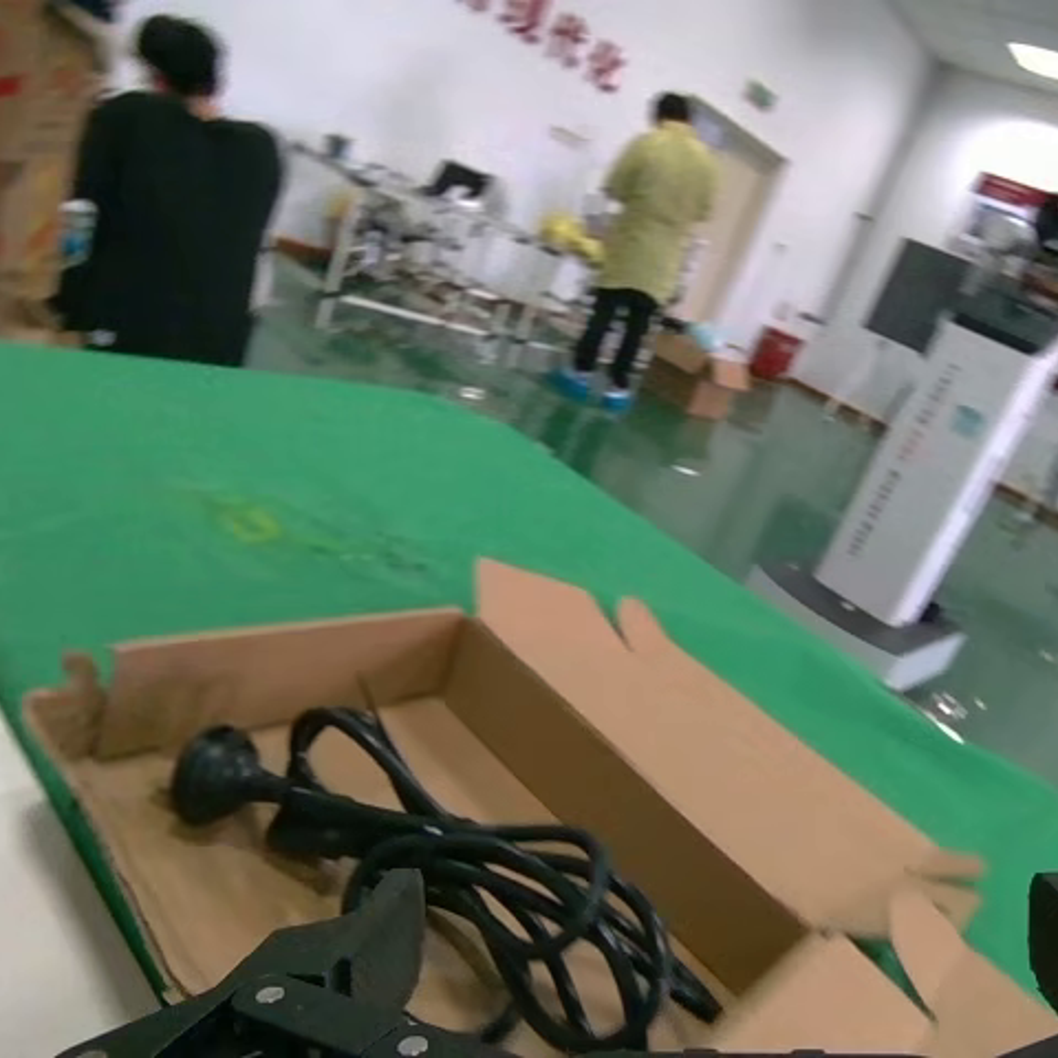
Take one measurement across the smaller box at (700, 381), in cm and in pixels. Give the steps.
Actual size ~ 61.6 cm
Endpoints: (653, 358), (734, 398)
Size in the image = sqrt((734 - 653)**2 + (398 - 358)**2) = 90 px
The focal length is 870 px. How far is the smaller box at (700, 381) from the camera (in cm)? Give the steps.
Distance = focal length * actual size / size in the image = 870 * 61.6 / 90 = 595.5 cm
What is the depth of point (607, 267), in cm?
446.2
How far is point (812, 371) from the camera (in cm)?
712.9
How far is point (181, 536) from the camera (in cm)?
51.6
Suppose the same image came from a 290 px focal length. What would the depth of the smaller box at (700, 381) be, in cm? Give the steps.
Distance = focal length * actual size / size in the image = 290 * 61.6 / 90 = 198.5 cm
